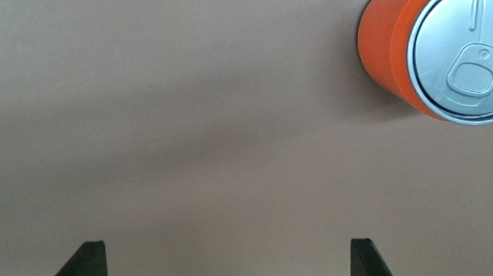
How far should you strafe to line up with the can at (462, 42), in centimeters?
It's 23.1 centimeters right.

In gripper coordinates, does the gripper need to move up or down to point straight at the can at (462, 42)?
Go up.

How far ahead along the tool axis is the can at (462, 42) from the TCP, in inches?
That'd be 11.1 inches.

